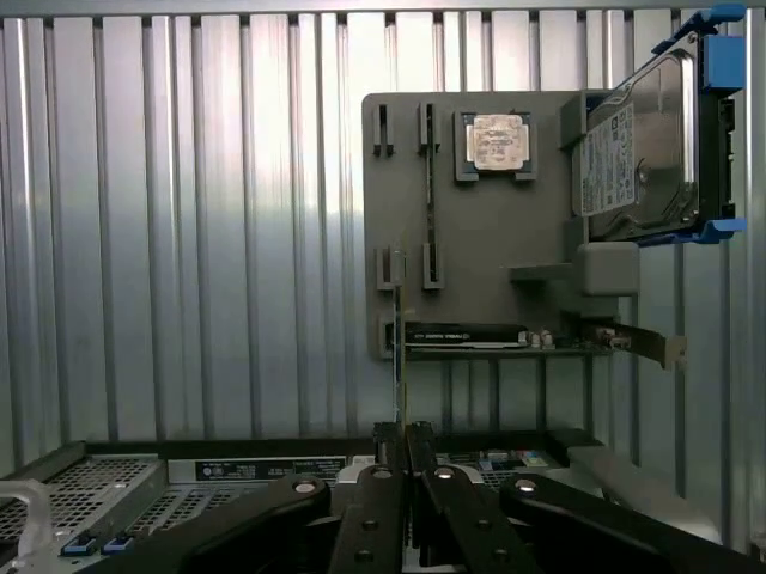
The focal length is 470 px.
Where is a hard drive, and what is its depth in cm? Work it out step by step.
Pixel: (655, 170)
Endpoints: (651, 62), (653, 235)
Apparent size = sqrt((653 - 651)**2 + (235 - 62)**2) = 173 px
True size ~ 9.9 cm
Distance from the camera = focal length * true size / apparent size = 470 * 9.9 / 173 = 26.9 cm
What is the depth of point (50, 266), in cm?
38.3
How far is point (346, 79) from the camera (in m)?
0.385
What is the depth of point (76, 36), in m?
0.381
